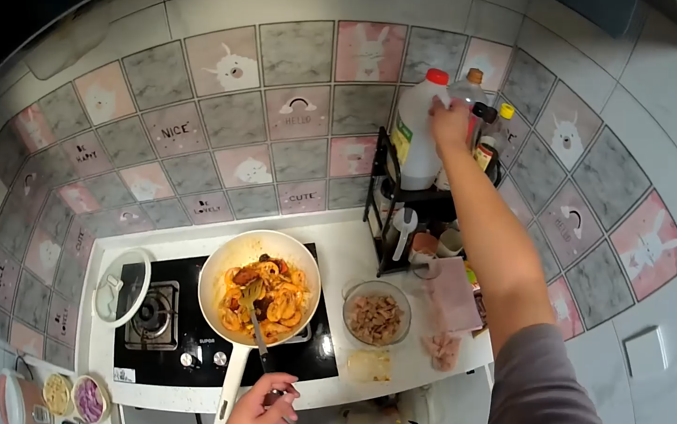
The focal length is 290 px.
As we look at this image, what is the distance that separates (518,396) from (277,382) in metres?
0.314

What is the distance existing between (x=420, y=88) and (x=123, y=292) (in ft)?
3.510

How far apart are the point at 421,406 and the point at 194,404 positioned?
92.8 cm

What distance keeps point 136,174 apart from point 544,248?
106.6 cm

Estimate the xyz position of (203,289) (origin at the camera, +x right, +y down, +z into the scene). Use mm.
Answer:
(-341, 191, 649)

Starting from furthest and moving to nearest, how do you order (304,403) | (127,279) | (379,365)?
(127,279), (379,365), (304,403)

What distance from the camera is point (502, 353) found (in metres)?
0.250

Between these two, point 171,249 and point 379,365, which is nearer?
point 379,365

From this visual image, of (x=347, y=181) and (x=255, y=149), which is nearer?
(x=255, y=149)

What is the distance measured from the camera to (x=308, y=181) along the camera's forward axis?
81.5cm

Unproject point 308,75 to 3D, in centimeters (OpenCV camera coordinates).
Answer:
(-6.4, -28.5, 55.4)

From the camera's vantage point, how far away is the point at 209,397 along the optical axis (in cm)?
60.2

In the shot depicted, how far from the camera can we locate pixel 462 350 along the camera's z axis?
68.5 cm

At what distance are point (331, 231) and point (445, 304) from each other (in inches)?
16.55

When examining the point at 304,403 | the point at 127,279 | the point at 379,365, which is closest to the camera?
the point at 304,403

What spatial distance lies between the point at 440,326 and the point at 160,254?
0.948 m

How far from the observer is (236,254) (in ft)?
2.451

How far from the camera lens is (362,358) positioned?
69.7 cm

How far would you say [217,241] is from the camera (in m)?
0.880

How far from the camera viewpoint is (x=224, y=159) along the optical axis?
2.267 feet

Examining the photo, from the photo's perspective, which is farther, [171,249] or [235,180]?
[171,249]

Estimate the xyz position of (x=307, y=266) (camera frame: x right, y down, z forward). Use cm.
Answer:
(-8.2, 14.5, 75.6)

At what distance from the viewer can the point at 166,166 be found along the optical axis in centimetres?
65.9
